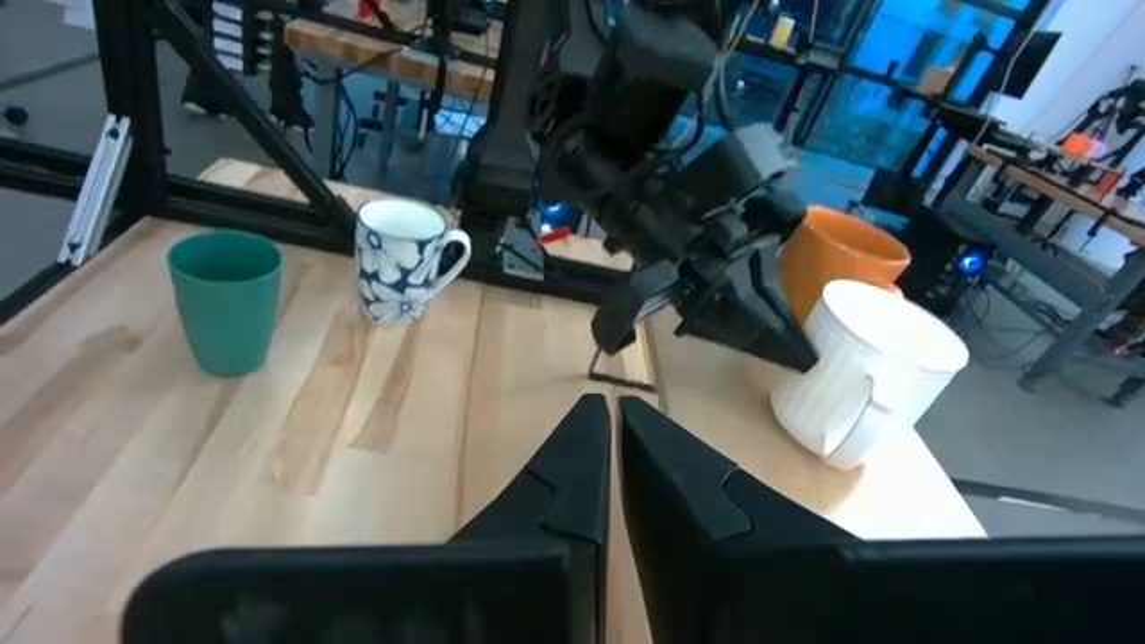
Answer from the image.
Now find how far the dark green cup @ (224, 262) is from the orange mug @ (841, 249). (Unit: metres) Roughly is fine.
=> 0.48 m
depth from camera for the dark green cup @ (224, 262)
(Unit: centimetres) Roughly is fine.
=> 47 cm
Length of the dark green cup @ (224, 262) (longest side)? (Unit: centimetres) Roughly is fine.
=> 12 cm
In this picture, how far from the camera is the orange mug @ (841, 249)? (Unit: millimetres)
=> 412 mm
